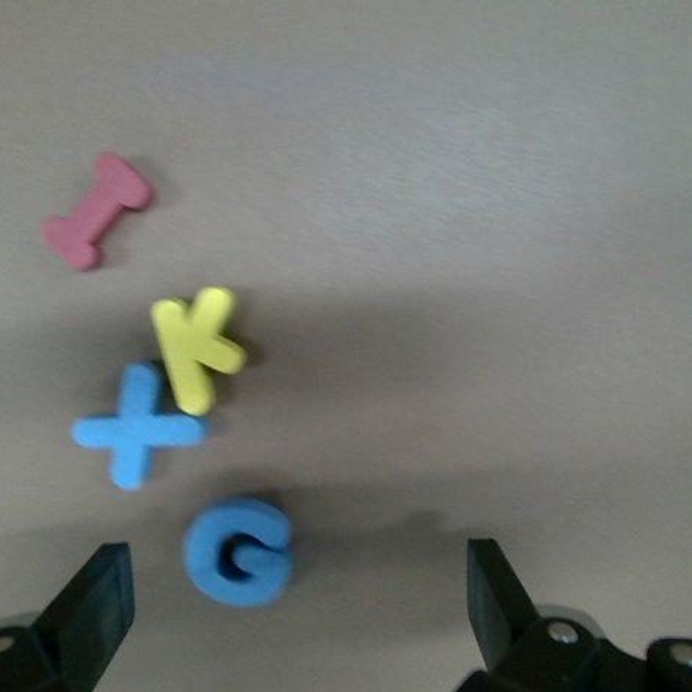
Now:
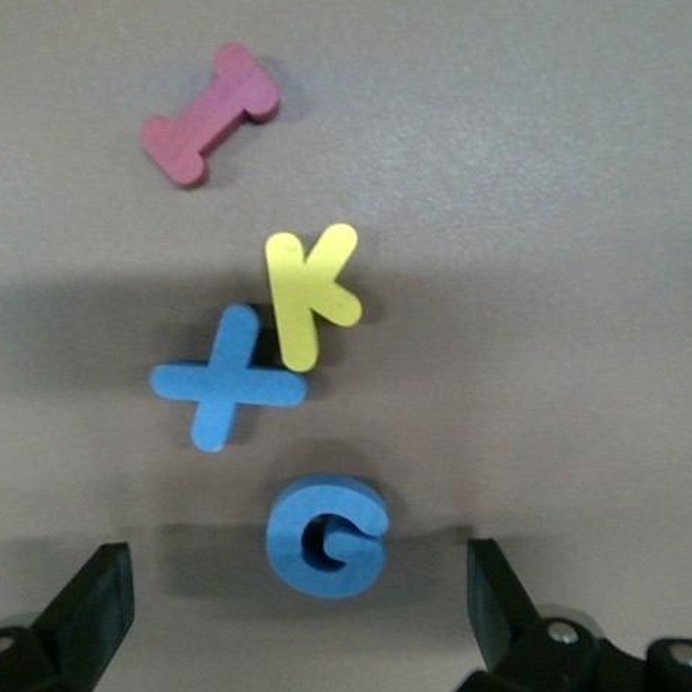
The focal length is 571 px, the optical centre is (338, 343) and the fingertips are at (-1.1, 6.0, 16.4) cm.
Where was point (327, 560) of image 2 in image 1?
[239, 573]
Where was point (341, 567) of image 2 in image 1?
[252, 578]
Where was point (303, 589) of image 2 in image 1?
[221, 599]
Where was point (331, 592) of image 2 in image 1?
[248, 600]
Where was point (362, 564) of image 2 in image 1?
[271, 575]
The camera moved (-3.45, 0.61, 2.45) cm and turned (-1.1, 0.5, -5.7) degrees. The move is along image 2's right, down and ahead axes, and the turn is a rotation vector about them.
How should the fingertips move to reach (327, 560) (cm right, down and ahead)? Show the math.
Same point in image 1: (239, 573)
Lens distortion: small
Corrected for the turn = (239, 573) rotated by (1.1, -0.5, 5.7) degrees = (213, 550)
Parallax in x = 213 - 327 = -114 px
Pixels from centre = 213 - 338 = -125 px
Depth = (focal length * move right - pixels from centre * move ahead) / parallax = (571 * (-3.45) - (-125) * 2.45) / (-114) = (-1969.95 - (-306.25)) / (-114) = -1663.7 / (-114) = 14.6 cm
Right of the camera = (x - centre x) * depth / focal length = (327 - 338) * 14.6 / 571 = -0.3 cm
Down from the camera = (y - centre y) * depth / focal length = (560 - 343) * 14.6 / 571 = 5.5 cm
From the fingertips = (right, down, depth) - fingertips = (-0.3, 5.5, 14.6) - (-1.1, 6.0, 16.4) = (0.8, -0.5, -1.8) cm
Would closing now pinch that exact spot? yes
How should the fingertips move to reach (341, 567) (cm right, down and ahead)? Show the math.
Same point in image 1: (252, 578)
Lens distortion: small
Corrected for the turn = (252, 578) rotated by (1.1, -0.5, 5.7) degrees = (225, 556)
Parallax in x = 225 - 341 = -116 px
Pixels from centre = 225 - 338 = -113 px
Depth = (focal length * move right - pixels from centre * move ahead) / parallax = (571 * (-3.45) - (-113) * 2.45) / (-116) = (-1969.95 - (-276.85)) / (-116) = -1693.1 / (-116) = 14.6 cm
Right of the camera = (x - centre x) * depth / focal length = (341 - 338) * 14.6 / 571 = 0.1 cm
Down from the camera = (y - centre y) * depth / focal length = (567 - 343) * 14.6 / 571 = 5.7 cm
From the fingertips = (right, down, depth) - fingertips = (0.1, 5.7, 14.6) - (-1.1, 6.0, 16.4) = (1.2, -0.3, -1.8) cm
Would closing now pinch that exact spot? yes
